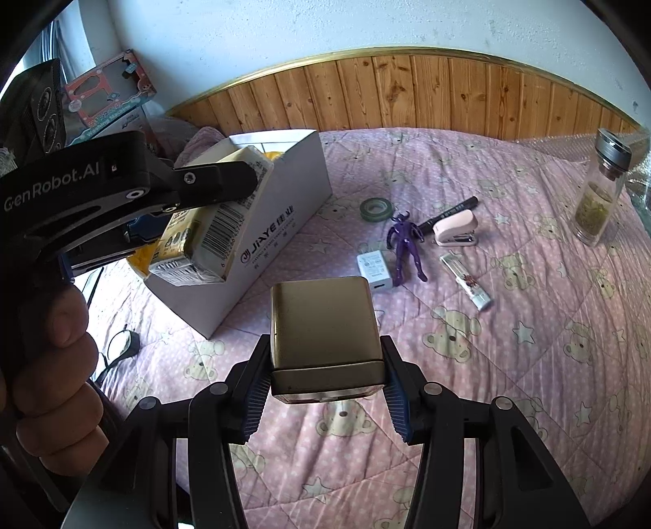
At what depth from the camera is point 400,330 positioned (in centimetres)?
24.1

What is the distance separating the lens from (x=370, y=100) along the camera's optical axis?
0.514 meters

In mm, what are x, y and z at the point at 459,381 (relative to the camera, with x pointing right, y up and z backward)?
(124, -97, -193)

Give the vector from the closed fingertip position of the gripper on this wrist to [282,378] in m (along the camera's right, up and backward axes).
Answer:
(-0.017, -0.003, 0.040)

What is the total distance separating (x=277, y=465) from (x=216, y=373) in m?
0.125

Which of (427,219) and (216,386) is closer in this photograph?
(216,386)

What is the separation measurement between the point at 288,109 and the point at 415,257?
1.964ft

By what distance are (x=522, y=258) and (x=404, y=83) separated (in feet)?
1.587

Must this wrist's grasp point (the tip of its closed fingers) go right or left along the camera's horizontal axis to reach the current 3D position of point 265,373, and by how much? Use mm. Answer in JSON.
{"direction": "left", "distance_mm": 25}

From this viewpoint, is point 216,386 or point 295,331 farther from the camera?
point 295,331

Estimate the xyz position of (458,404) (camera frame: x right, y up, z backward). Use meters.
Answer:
(0.043, -0.041, -0.064)

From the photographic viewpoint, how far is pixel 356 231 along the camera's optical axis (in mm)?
343

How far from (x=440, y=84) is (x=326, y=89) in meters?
0.292

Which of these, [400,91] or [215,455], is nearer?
[215,455]

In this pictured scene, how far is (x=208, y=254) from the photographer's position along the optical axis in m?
0.098

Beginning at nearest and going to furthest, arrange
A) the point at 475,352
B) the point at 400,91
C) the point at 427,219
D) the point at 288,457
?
1. the point at 288,457
2. the point at 475,352
3. the point at 427,219
4. the point at 400,91

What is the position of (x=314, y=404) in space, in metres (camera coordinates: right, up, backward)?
(-0.010, -0.119, -0.211)

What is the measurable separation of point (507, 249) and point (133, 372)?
1.808ft

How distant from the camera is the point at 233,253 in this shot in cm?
10.9

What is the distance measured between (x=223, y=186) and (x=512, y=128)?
2.247 ft

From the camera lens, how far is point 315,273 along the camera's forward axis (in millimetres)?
311

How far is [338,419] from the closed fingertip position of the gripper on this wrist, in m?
0.114

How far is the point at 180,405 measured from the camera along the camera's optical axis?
6.6cm

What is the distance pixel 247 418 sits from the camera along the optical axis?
0.068 m

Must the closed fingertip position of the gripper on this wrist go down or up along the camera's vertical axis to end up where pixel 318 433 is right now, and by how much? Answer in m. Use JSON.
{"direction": "down", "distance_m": 0.103}

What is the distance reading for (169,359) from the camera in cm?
27.2

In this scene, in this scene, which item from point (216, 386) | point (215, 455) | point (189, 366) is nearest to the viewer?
point (215, 455)
